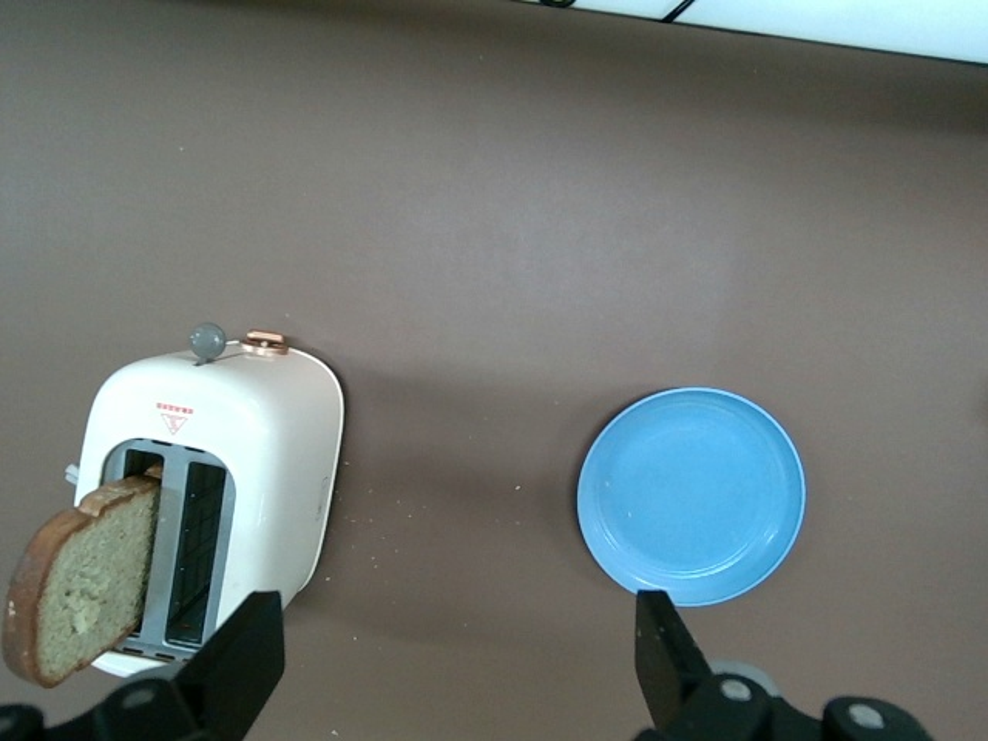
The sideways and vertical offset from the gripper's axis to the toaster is 15.4 cm left and 1.8 cm up.
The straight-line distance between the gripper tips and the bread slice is 29.4 cm.
